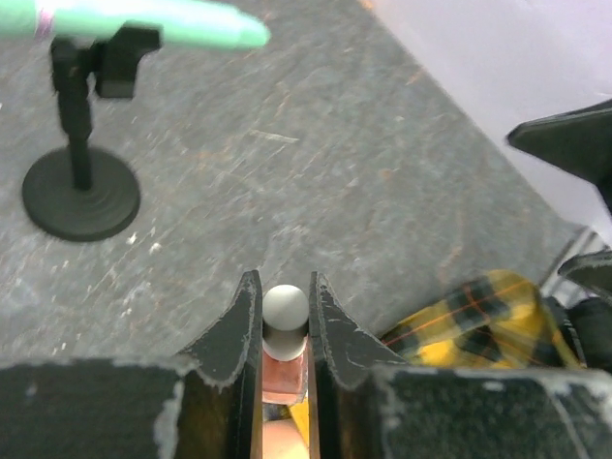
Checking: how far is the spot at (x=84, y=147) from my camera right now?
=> 35.5 centimeters
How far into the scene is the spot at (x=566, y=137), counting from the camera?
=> 24.2 centimeters
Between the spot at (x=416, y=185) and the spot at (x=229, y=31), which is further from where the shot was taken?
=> the spot at (x=416, y=185)
